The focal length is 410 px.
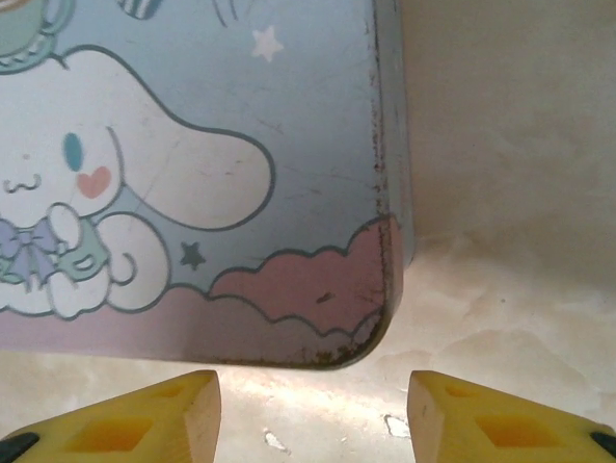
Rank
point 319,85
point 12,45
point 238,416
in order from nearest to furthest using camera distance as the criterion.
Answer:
point 319,85
point 12,45
point 238,416

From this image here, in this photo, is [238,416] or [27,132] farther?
[238,416]

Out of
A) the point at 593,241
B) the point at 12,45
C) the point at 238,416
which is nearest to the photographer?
the point at 12,45

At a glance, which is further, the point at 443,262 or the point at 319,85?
the point at 443,262

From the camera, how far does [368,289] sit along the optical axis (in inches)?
2.85

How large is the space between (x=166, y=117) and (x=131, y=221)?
0.023 meters

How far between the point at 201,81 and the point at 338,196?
0.034 meters

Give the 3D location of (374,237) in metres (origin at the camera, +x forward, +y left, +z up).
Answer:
(0.071, -0.012, -0.001)

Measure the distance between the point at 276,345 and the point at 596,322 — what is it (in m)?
0.104

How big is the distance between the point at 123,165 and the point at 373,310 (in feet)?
0.192

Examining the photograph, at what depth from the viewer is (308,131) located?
7.2 centimetres

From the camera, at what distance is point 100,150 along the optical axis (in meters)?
0.086

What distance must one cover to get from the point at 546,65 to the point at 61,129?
0.433 ft

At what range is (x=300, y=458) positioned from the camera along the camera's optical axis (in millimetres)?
160

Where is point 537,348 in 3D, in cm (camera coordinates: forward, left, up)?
(12.8, -7.3, -3.7)

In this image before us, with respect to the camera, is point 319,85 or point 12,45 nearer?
point 319,85

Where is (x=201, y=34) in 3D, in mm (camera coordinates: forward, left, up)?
(75, 20, 36)

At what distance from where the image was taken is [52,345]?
0.097 m

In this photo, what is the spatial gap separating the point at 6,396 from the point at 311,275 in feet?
0.747

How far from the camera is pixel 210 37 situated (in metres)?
0.075

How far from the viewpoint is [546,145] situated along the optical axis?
12.3cm

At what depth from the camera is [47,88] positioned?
8.9 cm

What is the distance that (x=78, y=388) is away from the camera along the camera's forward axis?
197 mm
